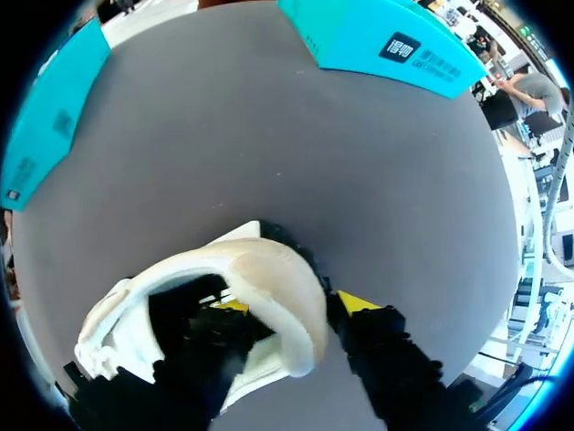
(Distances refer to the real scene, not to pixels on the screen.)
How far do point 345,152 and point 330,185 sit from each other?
4.4 cm

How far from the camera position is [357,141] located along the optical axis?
0.644ft

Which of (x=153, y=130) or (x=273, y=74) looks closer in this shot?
(x=153, y=130)

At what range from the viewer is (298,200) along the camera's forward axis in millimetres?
178

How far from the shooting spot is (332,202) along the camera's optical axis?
0.18 meters

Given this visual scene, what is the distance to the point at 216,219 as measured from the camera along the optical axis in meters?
0.17

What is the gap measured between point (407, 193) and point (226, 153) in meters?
0.21

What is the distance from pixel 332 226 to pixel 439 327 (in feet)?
0.80

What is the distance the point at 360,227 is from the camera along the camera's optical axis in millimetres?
184

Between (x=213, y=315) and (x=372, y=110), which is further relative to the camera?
(x=372, y=110)

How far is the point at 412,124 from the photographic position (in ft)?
0.72

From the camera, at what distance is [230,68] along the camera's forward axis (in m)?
0.19

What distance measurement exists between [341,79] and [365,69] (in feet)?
0.17

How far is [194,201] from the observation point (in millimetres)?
163

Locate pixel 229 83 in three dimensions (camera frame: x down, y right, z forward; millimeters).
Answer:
(-158, -71, 183)

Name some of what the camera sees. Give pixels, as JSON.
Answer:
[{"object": "white-and-beige mesh sneaker", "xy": [250, 266]}]

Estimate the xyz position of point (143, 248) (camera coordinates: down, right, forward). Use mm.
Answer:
(31, -142, 149)

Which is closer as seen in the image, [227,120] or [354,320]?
[354,320]
